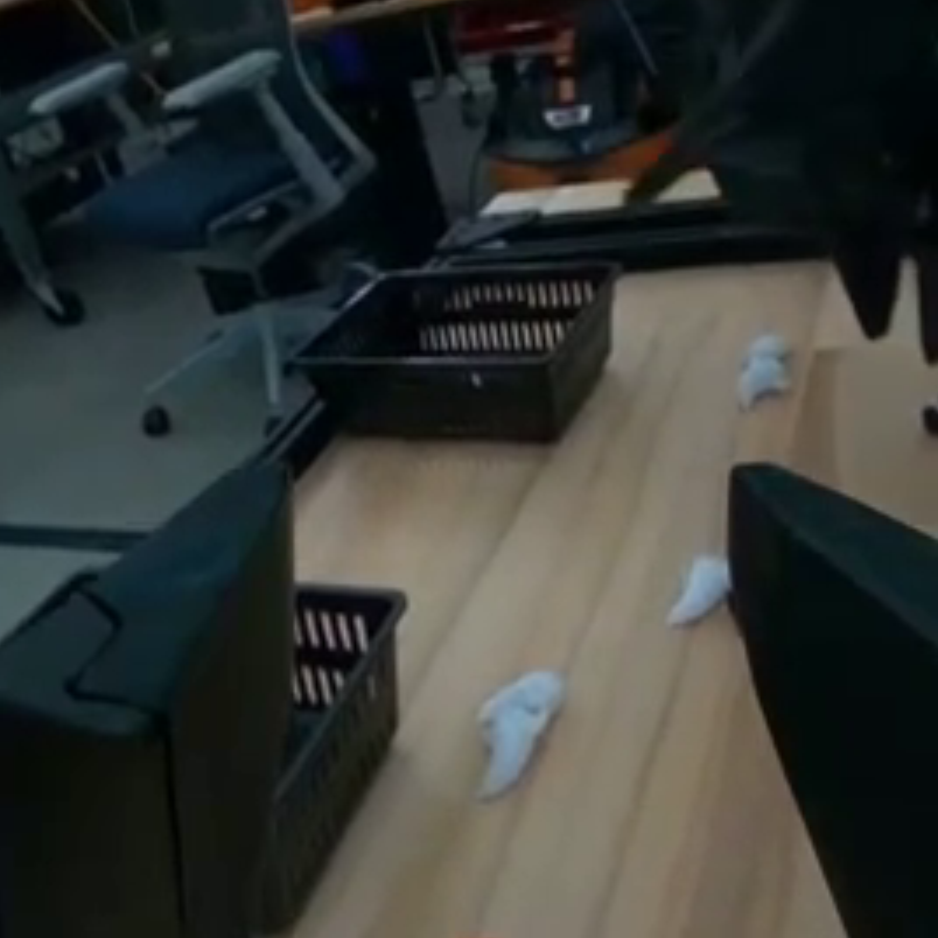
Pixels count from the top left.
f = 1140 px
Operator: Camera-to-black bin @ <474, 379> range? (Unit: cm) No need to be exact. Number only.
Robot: 56
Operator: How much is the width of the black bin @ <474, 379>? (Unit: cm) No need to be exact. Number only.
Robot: 16
